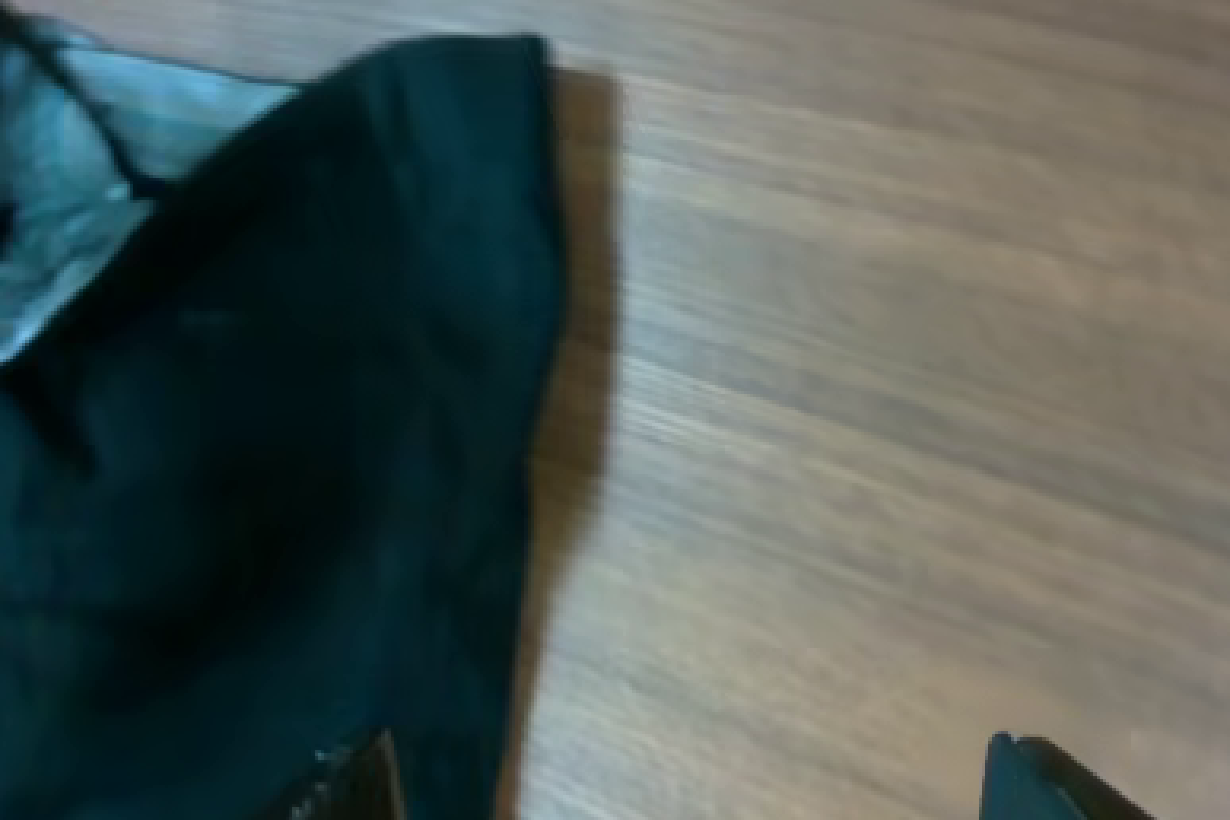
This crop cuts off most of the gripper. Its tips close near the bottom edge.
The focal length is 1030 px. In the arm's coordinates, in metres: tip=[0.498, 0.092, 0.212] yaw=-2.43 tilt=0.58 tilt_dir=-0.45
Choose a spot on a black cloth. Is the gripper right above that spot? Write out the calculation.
Black cloth: at (106, 570)
Going straight down, the gripper lands at: (903, 589)
Offset right in the image ≈ -0.284 m
Offset up in the image ≈ 0.000 m
Image right, in the arm's axes = (cos(yaw), sin(yaw)) = (cos(-2.43), sin(-2.43)) = (-0.757, -0.653)
Image up, in the arm's axes = (-sin(yaw), cos(yaw)) = (0.653, -0.757)
Move = offset right * image right + offset up * image up = -0.284 * (-0.757, -0.653) + 0.000 * (0.653, -0.757) = (0.215, 0.185) m
Target = tip + move = (0.498, 0.092) + (0.215, 0.185) = (0.713, 0.277) m
Length of the move = sqrt(0.215^2 + 0.185^2) = 0.284 m
Lined up (within 0.02 m)? 0.284 >= 0.02, so no
